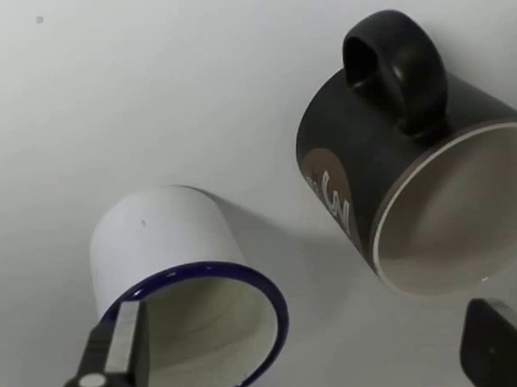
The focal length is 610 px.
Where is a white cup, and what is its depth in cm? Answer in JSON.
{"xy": [165, 255], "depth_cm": 25.4}
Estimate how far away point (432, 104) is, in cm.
22.8
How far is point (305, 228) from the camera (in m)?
0.347
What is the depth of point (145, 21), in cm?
26.1
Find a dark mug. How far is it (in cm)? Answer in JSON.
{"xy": [432, 166], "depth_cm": 23.3}
